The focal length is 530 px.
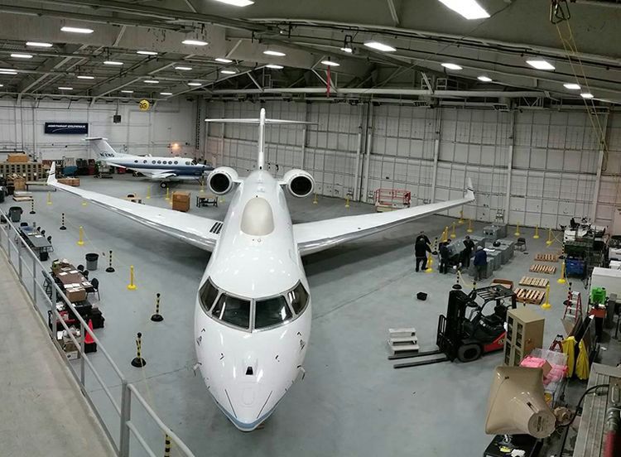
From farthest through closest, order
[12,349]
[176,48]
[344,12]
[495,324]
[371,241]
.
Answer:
1. [371,241]
2. [176,48]
3. [495,324]
4. [344,12]
5. [12,349]

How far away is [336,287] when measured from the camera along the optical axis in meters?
17.0

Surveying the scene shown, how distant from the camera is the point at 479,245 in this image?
68.2ft

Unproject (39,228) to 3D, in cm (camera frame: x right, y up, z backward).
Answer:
(-1086, -2, -2128)

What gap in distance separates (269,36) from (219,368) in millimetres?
11741

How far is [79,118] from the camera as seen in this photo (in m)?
40.5

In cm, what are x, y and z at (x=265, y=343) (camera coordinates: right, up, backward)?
(-72, -184, -845)

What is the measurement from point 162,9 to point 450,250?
484 inches

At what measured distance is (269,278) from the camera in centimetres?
967

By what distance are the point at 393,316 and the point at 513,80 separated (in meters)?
9.07

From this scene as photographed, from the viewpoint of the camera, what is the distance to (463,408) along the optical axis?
10.3m

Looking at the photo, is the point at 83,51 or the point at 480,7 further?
the point at 83,51

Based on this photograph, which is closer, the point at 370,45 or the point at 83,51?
the point at 370,45

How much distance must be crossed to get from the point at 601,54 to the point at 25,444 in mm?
9303

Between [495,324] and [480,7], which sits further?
[495,324]

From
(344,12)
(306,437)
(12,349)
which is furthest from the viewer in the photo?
(344,12)

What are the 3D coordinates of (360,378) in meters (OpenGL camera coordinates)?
(1.06, -3.17, -11.22)

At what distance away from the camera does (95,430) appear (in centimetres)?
514

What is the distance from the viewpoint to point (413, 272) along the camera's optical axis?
62.5ft

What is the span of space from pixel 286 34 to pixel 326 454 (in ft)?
41.8

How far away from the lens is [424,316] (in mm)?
14836

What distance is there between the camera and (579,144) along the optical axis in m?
26.1

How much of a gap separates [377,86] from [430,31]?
23060 mm
